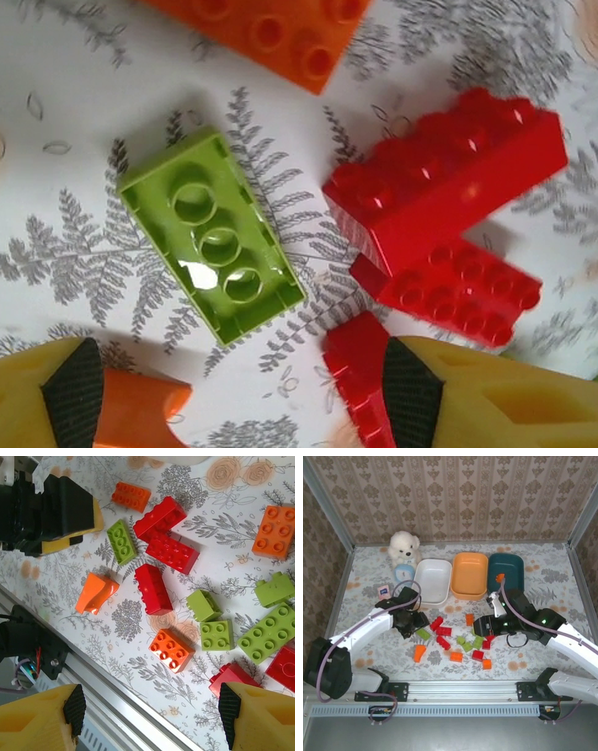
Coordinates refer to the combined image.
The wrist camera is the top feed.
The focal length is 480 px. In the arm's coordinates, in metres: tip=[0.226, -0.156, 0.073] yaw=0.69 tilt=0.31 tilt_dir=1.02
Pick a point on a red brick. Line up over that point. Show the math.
Red brick: pixel (360, 381)
Where the gripper would land: (189, 242)
Error right in the picture: about 0.051 m
Error up in the picture: about -0.051 m
Picture right, in the arm's axes = (cos(yaw), sin(yaw)) = (cos(0.69), sin(0.69)) = (0.771, 0.637)
Picture up, in the arm's axes = (-sin(yaw), cos(yaw)) = (-0.637, 0.771)
Move = error right * picture right + error up * picture up = 0.051 * (0.771, 0.637) + (-0.051) * (-0.637, 0.771) = (0.072, -0.007) m
New position = tip + move = (0.226, -0.156) + (0.072, -0.007) = (0.298, -0.163) m
Length of the move = sqrt(0.072^2 + (-0.007)^2) = 0.072 m
Lined up to begin with (within 0.02 m)? 0.072 >= 0.02, so no
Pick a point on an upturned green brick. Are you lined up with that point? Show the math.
Upturned green brick: pixel (212, 235)
Where the gripper would land: (189, 242)
Error right in the picture: about 0.007 m
Error up in the picture: about 0.002 m
Picture right, in the arm's axes = (cos(yaw), sin(yaw)) = (cos(0.69), sin(0.69)) = (0.771, 0.637)
Picture up, in the arm's axes = (-sin(yaw), cos(yaw)) = (-0.637, 0.771)
Move = error right * picture right + error up * picture up = 0.007 * (0.771, 0.637) + 0.002 * (-0.637, 0.771) = (0.004, 0.006) m
New position = tip + move = (0.226, -0.156) + (0.004, 0.006) = (0.230, -0.150) m
Length of the move = sqrt(0.004^2 + 0.006^2) = 0.007 m
Lined up (within 0.02 m)? 0.007 < 0.02, so yes
